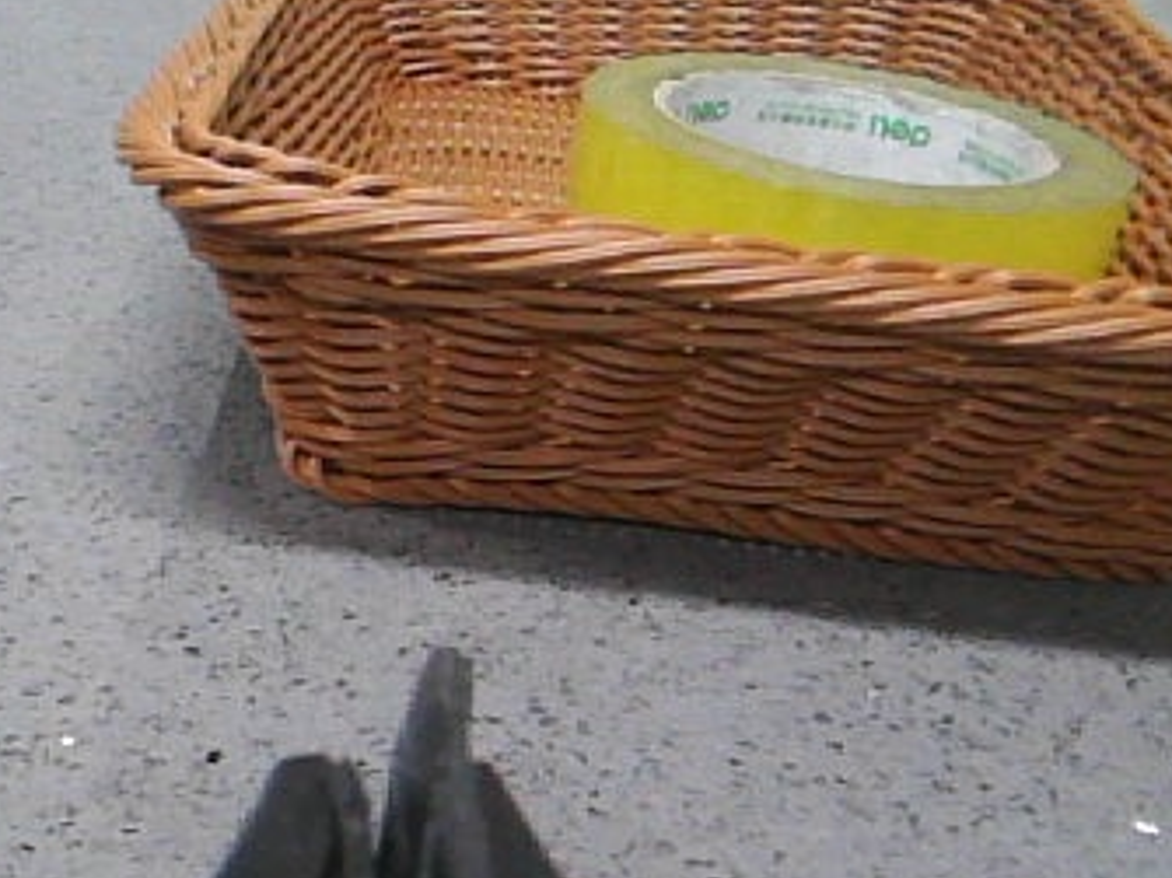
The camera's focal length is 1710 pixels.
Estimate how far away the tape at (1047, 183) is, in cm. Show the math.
Actual span ≈ 10.4 cm
Edges: (580, 123), (1131, 195)
Span in pixels = √((1131 − 580)² + (195 − 123)²) = 556 px
Depth = focal length × actual span / span in pixels = 1710 × 10.4 / 556 = 32.0 cm
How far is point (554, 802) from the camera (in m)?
0.24
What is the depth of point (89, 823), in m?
0.23
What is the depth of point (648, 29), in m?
0.56
